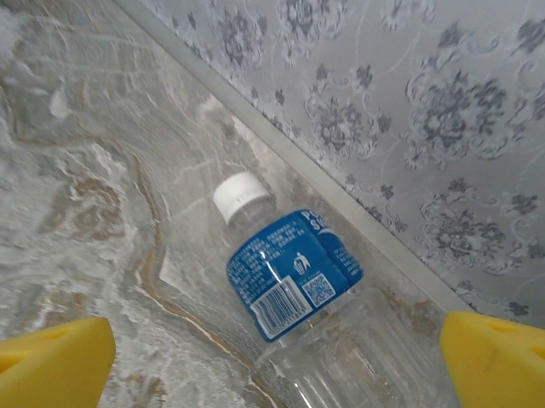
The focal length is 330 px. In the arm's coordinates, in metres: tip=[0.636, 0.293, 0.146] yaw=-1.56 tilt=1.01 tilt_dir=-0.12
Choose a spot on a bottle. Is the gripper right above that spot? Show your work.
Bottle: at (341, 346)
Going straight down, the gripper lands at: (236, 369)
Error right in the image ≈ 0.064 m
Error up in the image ≈ 0.012 m
Image right, in the arm's axes = (cos(yaw), sin(yaw)) = (cos(-1.56), sin(-1.56)) = (0.011, -1.000)
Image up, in the arm's axes = (-sin(yaw), cos(yaw)) = (1.000, 0.011)
Move = error right × image right + error up × image up = 0.064 × (0.011, -1.000) + 0.012 × (1.000, 0.011) = (0.013, -0.064) m
New position = tip + move = (0.636, 0.293) + (0.013, -0.064) = (0.649, 0.229) m
Distance to move = √(0.013² + (-0.064)²) = 0.065 m
Lined up (within 0.02 m)? 0.065 ≥ 0.02, so no
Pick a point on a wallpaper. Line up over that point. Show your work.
Wallpaper: at (413, 98)
Going straight down, the gripper lands at: (236, 369)
Error right in the image ≈ 0.085 m
Error up in the image ≈ 0.133 m
Image right, in the arm's axes = (cos(yaw), sin(yaw)) = (cos(-1.56), sin(-1.56)) = (0.011, -1.000)
Image up, in the arm's axes = (-sin(yaw), cos(yaw)) = (1.000, 0.011)
Move = error right × image right + error up × image up = 0.085 × (0.011, -1.000) + 0.133 × (1.000, 0.011) = (0.134, -0.084) m
New position = tip + move = (0.636, 0.293) + (0.134, -0.084) = (0.770, 0.209) m
Distance to move = √(0.134² + (-0.084)²) = 0.158 m
Already lined up (within 0.02 m)? 0.158 ≥ 0.02, so no
